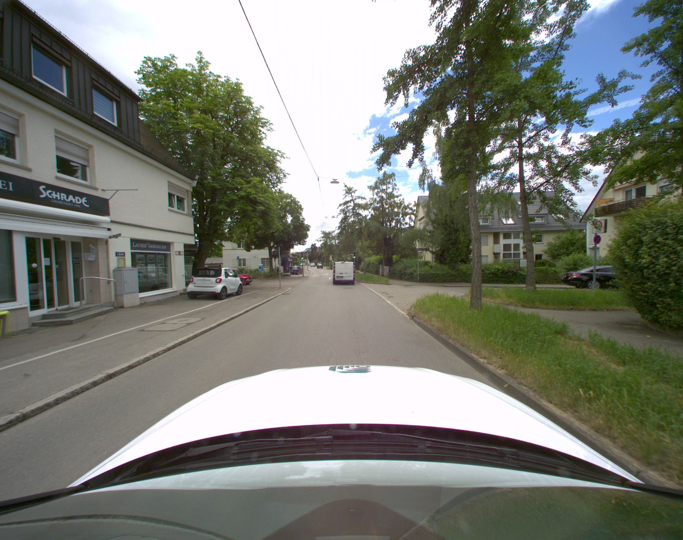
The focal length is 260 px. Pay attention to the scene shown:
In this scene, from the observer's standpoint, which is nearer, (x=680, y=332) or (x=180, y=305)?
(x=680, y=332)

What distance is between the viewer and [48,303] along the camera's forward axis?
8.60 meters

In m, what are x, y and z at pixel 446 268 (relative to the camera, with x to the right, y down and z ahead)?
(8.43, -0.02, 21.46)

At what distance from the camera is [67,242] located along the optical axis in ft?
27.2

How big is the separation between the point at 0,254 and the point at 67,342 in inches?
127

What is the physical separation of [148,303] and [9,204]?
207 inches

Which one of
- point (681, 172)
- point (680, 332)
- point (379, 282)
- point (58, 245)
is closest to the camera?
point (680, 332)

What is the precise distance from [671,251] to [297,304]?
10.2 metres

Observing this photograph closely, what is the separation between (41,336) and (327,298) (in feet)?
28.8

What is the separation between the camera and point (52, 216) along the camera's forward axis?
7.59 meters

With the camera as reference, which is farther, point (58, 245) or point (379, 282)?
point (379, 282)

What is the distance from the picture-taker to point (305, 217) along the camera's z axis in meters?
32.7

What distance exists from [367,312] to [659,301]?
21.6 feet

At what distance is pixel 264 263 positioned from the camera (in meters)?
43.7

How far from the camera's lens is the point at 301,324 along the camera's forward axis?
272 inches

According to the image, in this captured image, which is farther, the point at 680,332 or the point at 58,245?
the point at 58,245

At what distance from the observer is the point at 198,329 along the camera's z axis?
6.41 m

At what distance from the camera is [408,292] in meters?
14.5

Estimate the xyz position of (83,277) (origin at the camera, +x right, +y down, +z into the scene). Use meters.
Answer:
(-9.18, 0.31, 8.94)

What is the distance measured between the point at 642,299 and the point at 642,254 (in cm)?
108

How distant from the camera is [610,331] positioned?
5.60m

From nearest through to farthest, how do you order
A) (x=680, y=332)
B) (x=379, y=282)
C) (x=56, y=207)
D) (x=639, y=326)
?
(x=680, y=332) < (x=639, y=326) < (x=56, y=207) < (x=379, y=282)

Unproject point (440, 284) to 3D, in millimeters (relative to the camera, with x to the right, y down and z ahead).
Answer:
(7379, 1225, 20071)
